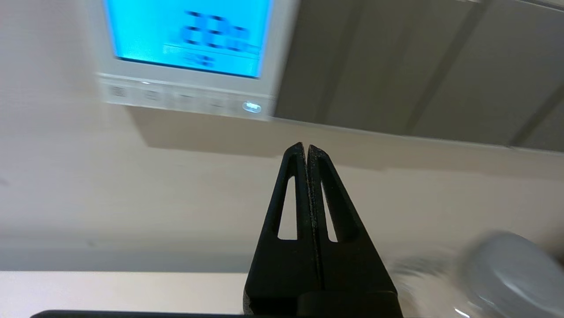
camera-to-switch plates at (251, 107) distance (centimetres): 15.4
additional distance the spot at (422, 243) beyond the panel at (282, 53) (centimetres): 17.5
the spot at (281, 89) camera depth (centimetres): 15.0
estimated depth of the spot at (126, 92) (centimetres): 14.1
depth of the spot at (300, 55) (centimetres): 13.9
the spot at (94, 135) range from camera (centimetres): 17.9
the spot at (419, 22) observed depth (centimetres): 13.4
